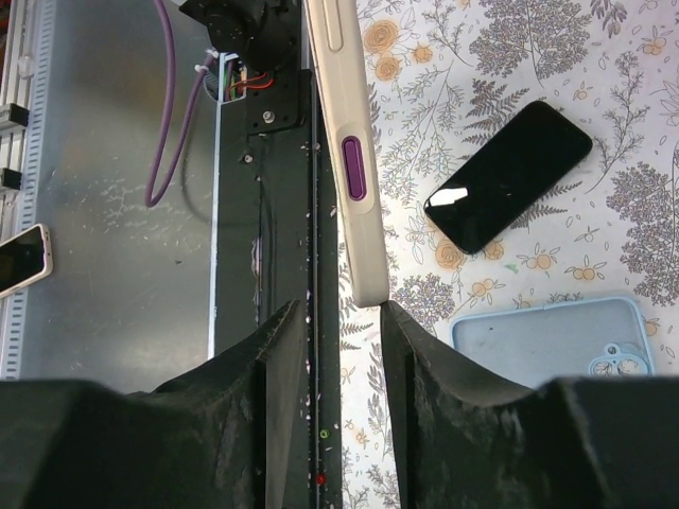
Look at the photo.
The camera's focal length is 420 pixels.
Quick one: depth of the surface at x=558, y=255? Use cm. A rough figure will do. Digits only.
36

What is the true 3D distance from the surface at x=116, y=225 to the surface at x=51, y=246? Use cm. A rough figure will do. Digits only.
13

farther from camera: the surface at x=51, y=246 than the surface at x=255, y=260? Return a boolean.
True

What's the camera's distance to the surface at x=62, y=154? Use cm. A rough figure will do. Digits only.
62

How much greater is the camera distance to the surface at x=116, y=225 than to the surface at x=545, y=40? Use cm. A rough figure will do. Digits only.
17

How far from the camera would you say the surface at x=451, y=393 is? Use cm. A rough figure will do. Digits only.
7

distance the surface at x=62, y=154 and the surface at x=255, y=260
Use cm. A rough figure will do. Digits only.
40

